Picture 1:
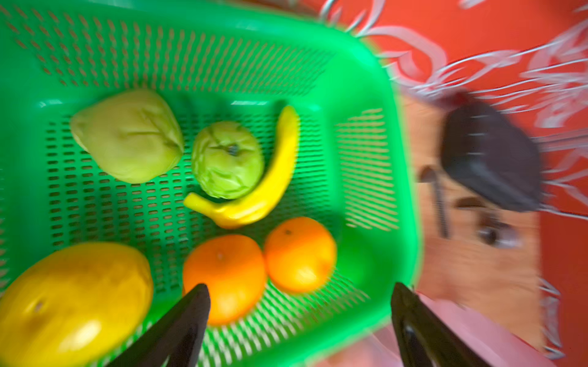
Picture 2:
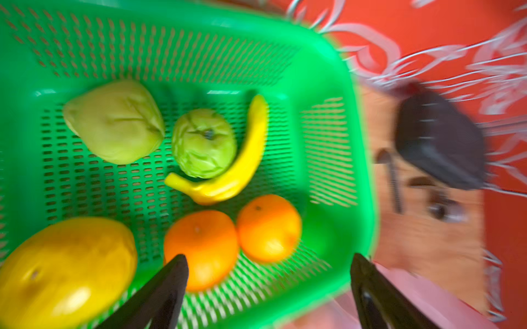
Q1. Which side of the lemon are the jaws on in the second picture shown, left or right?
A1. right

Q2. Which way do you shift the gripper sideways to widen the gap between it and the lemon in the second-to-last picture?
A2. right

